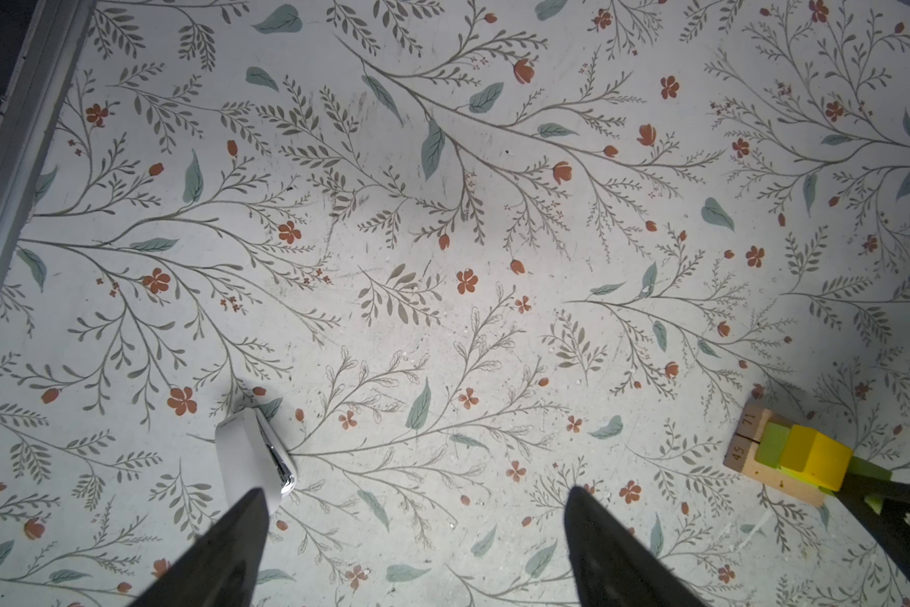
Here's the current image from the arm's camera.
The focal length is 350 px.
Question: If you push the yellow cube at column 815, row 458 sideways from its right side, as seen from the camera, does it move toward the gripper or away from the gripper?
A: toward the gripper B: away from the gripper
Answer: A

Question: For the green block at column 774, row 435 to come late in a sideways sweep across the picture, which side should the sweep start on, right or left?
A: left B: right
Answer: A

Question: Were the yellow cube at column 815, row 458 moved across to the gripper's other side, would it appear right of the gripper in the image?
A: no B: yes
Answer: A

